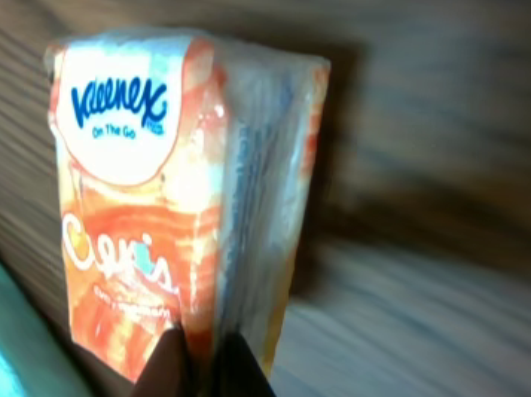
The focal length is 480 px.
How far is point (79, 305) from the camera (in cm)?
10.9
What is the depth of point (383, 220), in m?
0.103
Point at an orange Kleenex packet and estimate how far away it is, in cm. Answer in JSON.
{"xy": [186, 107], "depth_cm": 7.8}
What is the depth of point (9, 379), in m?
0.153
